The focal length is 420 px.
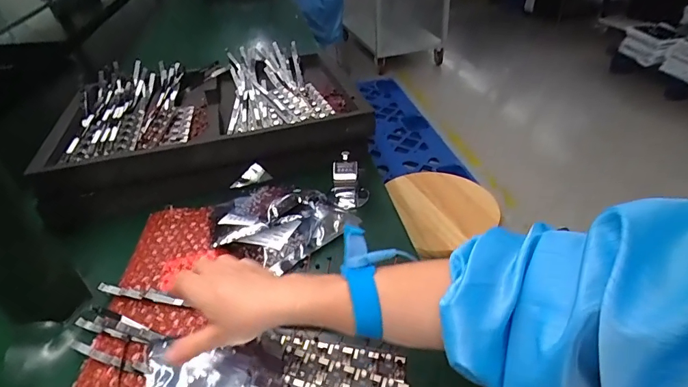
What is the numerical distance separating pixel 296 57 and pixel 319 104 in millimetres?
222

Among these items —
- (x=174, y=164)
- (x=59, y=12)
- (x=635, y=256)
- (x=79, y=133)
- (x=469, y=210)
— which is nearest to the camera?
(x=635, y=256)

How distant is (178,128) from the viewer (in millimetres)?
591

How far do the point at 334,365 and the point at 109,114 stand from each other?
1.715ft

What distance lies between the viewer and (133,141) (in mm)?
554

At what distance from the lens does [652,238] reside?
21.3cm

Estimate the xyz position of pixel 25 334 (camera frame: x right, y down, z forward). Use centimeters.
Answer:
(-28.8, 12.8, 38.0)

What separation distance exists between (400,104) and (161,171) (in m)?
1.833

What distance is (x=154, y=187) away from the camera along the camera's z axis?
53.8cm

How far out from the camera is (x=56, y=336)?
38.8 cm

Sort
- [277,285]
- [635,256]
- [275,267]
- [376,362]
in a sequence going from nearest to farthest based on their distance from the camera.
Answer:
[635,256] < [277,285] < [376,362] < [275,267]

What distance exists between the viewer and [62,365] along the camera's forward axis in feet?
1.188

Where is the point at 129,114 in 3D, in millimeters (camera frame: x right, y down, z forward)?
(-322, -119, 631)

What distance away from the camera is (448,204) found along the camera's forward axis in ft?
3.240

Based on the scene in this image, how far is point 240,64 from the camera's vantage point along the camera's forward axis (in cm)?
75.7

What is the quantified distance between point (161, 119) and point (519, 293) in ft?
1.759

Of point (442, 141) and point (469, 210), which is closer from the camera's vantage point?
point (469, 210)

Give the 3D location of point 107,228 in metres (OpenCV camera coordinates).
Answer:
(-0.287, 0.043, 0.509)

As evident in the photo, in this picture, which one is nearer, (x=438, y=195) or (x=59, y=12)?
(x=438, y=195)

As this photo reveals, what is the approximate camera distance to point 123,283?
0.439 metres

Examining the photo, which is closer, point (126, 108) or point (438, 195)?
point (126, 108)

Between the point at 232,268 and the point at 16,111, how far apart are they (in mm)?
1244

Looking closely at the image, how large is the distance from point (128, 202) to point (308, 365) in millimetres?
331
